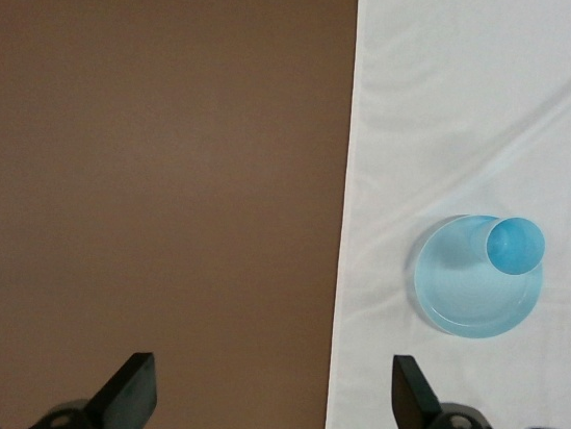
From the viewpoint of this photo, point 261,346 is 625 mm away.
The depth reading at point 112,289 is 643 mm.
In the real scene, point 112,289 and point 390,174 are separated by 467 mm, point to point.
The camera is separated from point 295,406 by 625 mm.
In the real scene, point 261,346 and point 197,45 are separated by 467 mm, point to point.
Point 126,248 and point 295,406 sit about 364 mm from each other.
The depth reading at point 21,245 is 654 mm.
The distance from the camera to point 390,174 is 592 mm.
